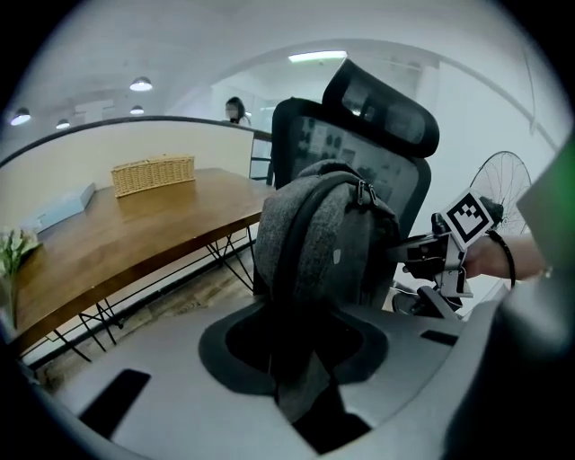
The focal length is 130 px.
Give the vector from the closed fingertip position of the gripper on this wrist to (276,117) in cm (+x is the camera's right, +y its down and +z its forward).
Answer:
(-3.3, -27.5, 11.5)

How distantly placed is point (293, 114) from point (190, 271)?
109.3 centimetres

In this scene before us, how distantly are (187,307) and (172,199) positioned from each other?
0.764m

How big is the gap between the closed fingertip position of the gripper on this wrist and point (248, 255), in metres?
1.223

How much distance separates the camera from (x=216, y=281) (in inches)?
35.13

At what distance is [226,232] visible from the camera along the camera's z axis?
0.857 ft

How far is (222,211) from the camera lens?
0.297 m

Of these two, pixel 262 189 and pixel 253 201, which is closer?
pixel 253 201

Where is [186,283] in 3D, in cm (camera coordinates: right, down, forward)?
(-73.4, 39.8, 79.5)

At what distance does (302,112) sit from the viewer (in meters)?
0.240

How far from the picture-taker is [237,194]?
408 mm

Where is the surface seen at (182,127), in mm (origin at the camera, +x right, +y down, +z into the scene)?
(-514, -492, 463)

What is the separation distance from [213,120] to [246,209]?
26.76 inches

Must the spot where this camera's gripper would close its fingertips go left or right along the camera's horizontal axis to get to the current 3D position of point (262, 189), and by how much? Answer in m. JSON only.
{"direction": "left", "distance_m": 0.109}

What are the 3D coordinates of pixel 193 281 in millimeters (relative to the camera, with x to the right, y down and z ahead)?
(-692, 391, 829)

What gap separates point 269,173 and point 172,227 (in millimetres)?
1208

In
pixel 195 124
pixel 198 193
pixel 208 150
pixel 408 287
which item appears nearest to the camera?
pixel 198 193

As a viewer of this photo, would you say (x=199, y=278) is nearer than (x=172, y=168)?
No

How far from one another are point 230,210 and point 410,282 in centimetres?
163.2

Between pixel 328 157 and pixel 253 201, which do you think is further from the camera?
pixel 253 201

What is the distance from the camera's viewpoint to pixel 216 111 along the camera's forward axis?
2065 mm

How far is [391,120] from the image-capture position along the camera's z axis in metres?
0.244

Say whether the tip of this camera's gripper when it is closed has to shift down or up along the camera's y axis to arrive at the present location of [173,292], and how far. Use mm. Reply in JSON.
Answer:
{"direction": "down", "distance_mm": 389}

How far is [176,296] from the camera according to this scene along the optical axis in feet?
2.289

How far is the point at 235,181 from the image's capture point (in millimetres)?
540

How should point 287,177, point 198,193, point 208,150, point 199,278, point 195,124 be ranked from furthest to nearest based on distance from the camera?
1. point 199,278
2. point 208,150
3. point 195,124
4. point 198,193
5. point 287,177
